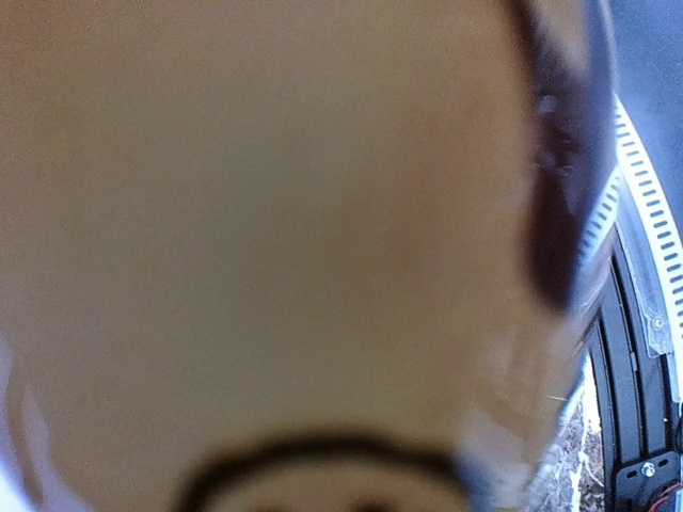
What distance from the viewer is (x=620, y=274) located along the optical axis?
266 mm

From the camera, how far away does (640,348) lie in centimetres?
24.5

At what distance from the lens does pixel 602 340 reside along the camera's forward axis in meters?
0.264

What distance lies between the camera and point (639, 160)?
0.882 ft

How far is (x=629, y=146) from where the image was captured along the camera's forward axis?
0.902 feet

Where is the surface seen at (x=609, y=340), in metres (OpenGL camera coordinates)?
(0.252, -0.076, -0.261)

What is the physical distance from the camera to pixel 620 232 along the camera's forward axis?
0.889ft

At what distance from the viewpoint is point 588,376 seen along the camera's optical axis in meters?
0.264

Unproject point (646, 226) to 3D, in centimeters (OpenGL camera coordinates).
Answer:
(29.9, 2.9, -26.0)

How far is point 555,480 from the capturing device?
0.835ft

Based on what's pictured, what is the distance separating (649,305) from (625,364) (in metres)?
0.059

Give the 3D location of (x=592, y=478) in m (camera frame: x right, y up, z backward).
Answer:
(0.244, -0.207, -0.239)

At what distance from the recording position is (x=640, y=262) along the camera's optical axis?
25.8cm
